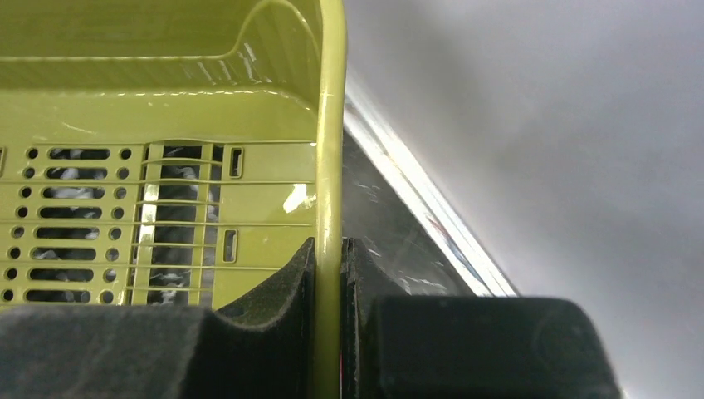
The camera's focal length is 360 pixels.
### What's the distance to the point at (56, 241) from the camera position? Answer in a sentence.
Looking through the camera, the point at (56, 241) is about 28.1 cm away.

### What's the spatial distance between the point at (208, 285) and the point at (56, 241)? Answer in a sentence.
distance from the point at (208, 285) to the point at (56, 241) is roughly 12.9 cm

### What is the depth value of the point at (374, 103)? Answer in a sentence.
The camera sees the point at (374, 103) at a depth of 36.0 cm.

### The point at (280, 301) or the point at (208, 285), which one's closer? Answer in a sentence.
Comparing how far the point at (208, 285) and the point at (280, 301) are from the camera, the nearer is the point at (280, 301).

